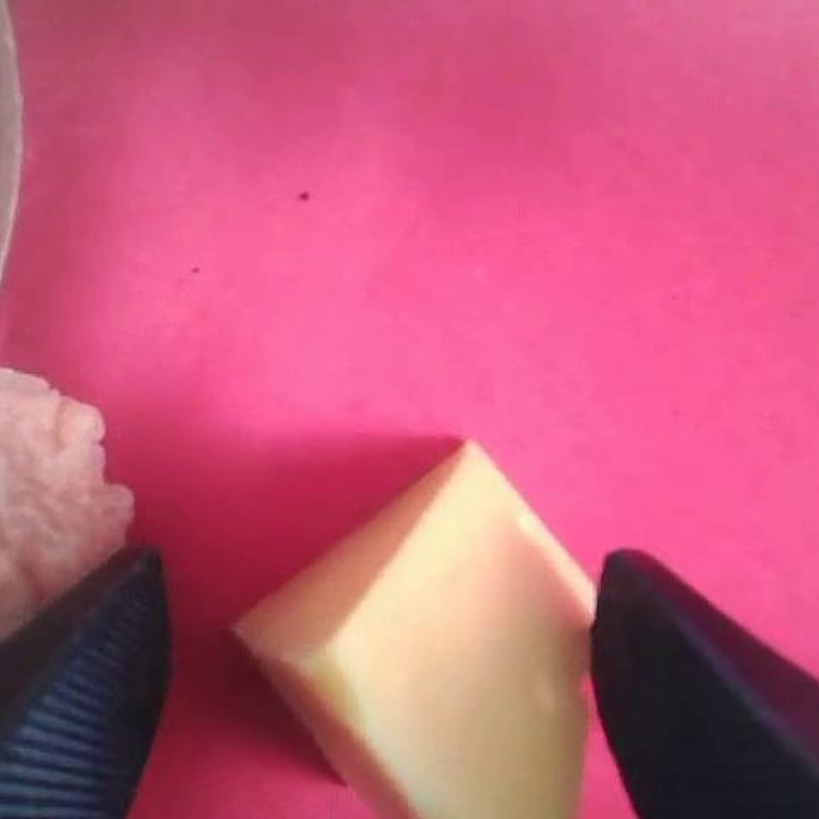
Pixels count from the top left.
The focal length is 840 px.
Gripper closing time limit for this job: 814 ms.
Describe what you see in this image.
Two dark gripper fingers are on either side of a pale yellow, cheese-like block on a bright pink surface, with a lumpy pale pink object at the left edge.
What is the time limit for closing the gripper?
814 ms
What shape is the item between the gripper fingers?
It is a chunky block with flat faces and sharp corners.
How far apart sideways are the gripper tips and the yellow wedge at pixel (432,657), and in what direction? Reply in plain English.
That's 0.5 cm right.
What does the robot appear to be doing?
Picking up a yellow block
